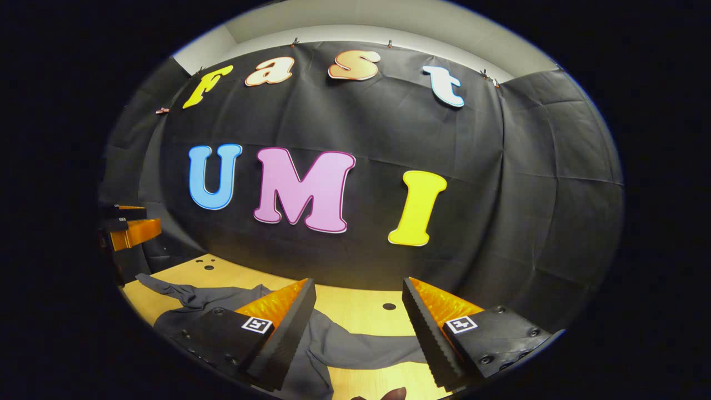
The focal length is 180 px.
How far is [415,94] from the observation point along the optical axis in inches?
21.83

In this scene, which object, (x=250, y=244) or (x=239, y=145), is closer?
(x=239, y=145)

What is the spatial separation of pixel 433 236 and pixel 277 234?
1.950 ft

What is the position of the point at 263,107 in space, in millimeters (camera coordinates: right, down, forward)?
(-367, -435, 534)

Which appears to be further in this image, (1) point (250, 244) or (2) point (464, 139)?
(1) point (250, 244)

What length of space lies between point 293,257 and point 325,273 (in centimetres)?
15.4

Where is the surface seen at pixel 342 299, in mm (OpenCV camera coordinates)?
(-56, 428, 616)

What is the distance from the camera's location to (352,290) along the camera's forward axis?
2.287 ft

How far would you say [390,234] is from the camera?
61.6 centimetres

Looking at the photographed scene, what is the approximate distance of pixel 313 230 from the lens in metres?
0.621

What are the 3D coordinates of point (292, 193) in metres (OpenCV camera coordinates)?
(-0.222, -0.046, 0.588)

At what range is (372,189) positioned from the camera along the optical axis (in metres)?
0.590

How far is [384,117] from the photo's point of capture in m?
0.563

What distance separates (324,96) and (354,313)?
0.913m

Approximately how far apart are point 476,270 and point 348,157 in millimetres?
726

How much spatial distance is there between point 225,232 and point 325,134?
637 millimetres

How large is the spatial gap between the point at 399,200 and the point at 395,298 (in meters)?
0.471

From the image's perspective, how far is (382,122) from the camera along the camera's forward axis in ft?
1.853

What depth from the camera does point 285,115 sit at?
1.814 ft

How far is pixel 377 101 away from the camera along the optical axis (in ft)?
1.821

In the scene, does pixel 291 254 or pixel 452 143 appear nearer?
pixel 452 143
